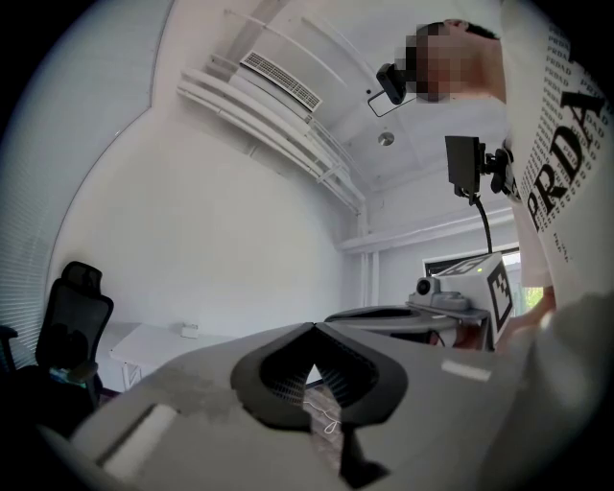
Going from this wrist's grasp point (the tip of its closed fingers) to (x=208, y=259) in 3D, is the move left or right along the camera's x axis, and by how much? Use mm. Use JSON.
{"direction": "left", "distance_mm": 866}

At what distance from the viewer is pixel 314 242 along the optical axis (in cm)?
193.8

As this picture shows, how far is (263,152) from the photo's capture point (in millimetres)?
1623

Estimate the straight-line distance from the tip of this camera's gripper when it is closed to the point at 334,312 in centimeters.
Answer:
208.1

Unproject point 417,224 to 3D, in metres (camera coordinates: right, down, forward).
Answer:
(1.236, -0.257, 1.410)

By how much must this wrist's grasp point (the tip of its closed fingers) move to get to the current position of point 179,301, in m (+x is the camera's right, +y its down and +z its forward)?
(-1.030, 0.377, 0.774)

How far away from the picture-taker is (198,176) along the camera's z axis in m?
1.100

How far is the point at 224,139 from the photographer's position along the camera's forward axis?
1.295 metres

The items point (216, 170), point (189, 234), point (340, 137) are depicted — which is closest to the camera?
point (189, 234)

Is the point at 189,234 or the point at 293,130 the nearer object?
the point at 189,234

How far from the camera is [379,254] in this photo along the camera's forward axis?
205.4 centimetres

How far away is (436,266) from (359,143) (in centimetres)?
199.2

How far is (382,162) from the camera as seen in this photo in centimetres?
195.6

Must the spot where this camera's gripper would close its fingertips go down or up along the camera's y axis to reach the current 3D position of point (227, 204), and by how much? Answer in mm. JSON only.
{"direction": "up", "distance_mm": 470}

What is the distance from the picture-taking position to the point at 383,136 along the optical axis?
1326 millimetres

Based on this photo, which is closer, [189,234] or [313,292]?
[189,234]

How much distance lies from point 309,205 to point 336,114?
1251mm

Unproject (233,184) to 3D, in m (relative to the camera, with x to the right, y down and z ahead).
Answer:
(-0.778, -0.652, 1.332)

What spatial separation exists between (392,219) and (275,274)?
183.4cm

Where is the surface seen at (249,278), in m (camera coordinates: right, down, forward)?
(-0.562, 0.298, 1.308)

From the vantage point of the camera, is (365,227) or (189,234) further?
(365,227)

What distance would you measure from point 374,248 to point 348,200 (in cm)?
83.5

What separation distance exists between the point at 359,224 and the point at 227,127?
2322 millimetres

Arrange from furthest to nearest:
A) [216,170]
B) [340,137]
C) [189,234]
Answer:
[340,137] → [216,170] → [189,234]

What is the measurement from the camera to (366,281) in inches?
78.34

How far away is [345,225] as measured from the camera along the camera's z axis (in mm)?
2511

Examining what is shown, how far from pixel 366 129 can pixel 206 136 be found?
6.417 feet
